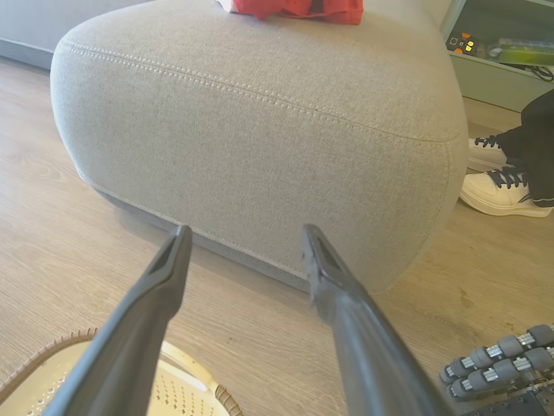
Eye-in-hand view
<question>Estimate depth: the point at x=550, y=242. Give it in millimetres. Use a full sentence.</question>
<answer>The range from the camera to the point at x=550, y=242 is 741 mm.</answer>
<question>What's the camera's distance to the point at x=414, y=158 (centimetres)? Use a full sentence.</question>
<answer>The point at x=414, y=158 is at a depth of 27.9 cm.</answer>
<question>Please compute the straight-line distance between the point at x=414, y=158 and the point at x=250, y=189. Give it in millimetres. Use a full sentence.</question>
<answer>distance from the point at x=414, y=158 to the point at x=250, y=189 is roughly 175 mm</answer>
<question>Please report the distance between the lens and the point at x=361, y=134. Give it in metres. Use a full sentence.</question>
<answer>Relative to the camera, the point at x=361, y=134 sits at a depth of 0.278 m.</answer>
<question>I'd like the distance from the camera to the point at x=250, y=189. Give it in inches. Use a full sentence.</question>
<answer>The depth of the point at x=250, y=189 is 13.3 in.</answer>
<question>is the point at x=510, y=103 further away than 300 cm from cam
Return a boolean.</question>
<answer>False</answer>
